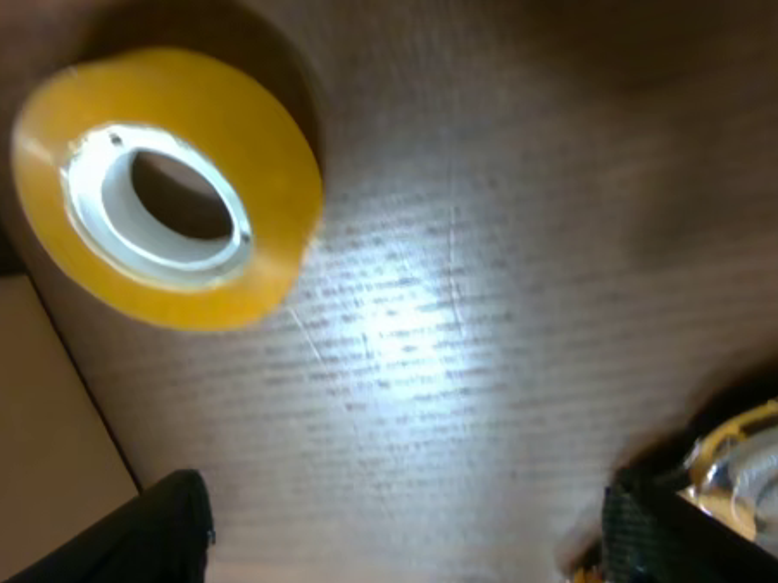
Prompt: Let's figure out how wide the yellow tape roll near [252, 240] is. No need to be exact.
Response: roughly 6 centimetres

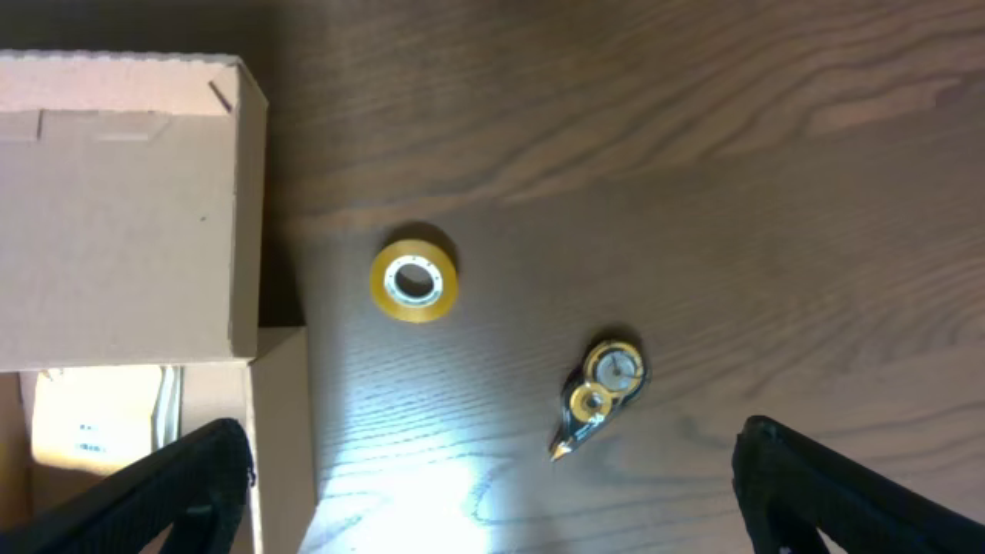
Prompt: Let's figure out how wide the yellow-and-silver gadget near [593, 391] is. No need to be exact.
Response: roughly 4 centimetres

